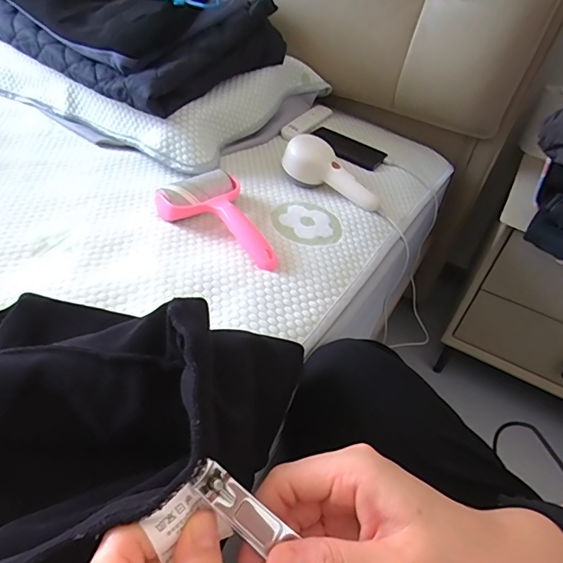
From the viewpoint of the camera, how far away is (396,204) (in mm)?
710

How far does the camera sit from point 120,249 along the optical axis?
1.825 feet

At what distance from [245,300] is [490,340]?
2.127 feet

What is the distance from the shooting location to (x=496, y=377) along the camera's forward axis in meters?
0.966

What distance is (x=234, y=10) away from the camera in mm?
751

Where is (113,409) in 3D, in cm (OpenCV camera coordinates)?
(-11.4, 8.7, 29.3)

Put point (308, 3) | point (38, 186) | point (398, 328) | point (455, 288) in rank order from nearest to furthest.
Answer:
1. point (38, 186)
2. point (308, 3)
3. point (398, 328)
4. point (455, 288)

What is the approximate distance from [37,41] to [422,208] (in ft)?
2.362

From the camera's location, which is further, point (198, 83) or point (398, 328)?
point (398, 328)

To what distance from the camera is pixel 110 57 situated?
670 millimetres

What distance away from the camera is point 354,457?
0.703ft

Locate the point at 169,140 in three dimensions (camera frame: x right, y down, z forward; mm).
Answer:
(-176, -223, 687)

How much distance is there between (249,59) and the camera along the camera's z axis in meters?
0.783

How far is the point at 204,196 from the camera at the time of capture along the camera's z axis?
1.986 ft

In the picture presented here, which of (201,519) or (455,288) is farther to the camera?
(455,288)

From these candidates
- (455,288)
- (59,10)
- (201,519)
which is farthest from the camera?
(455,288)

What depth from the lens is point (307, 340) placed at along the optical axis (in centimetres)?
48.6

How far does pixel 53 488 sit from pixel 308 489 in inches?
6.97

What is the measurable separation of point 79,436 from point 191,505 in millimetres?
137

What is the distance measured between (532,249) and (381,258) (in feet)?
0.894

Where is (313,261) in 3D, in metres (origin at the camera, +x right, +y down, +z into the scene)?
(0.042, -0.027, 0.573)

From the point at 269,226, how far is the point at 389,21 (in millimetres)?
507

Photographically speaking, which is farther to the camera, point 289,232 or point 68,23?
point 68,23
